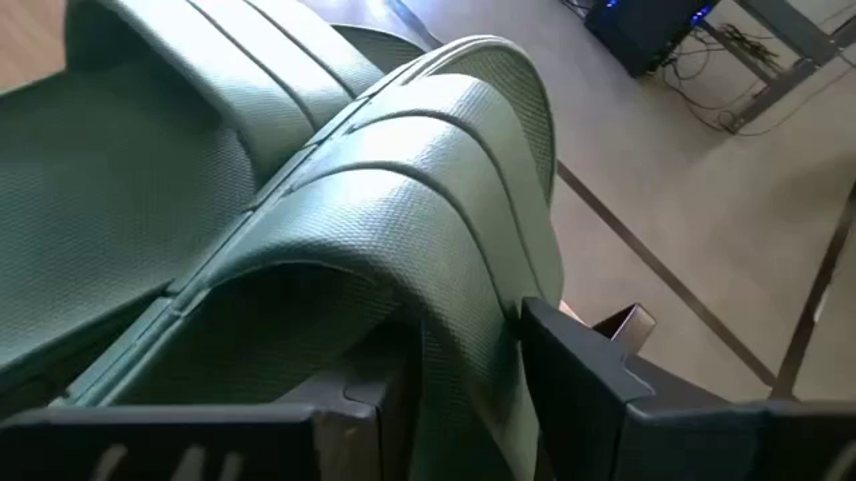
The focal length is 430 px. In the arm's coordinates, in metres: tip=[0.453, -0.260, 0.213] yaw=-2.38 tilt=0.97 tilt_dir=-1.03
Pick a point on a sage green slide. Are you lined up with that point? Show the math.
Sage green slide: at (400, 201)
Spot straight below the gripper: (478, 314)
Gap right in the image ≈ -0.026 m
Gap up in the image ≈ 0.010 m
Image right, in the arm's axes = (cos(yaw), sin(yaw)) = (cos(-2.38), sin(-2.38)) = (-0.724, -0.690)
Image up, in the arm's axes = (-sin(yaw), cos(yaw)) = (0.690, -0.724)
Move = gap right × image right + gap up × image up = -0.026 × (-0.724, -0.690) + 0.010 × (0.690, -0.724) = (0.026, 0.011) m
Goal = tip + move = (0.453, -0.260) + (0.026, 0.011) = (0.479, -0.249) m
Distance to move = √(0.026² + 0.011²) = 0.028 m
Lined up (within 0.02 m)? 0.028 ≥ 0.02, so no
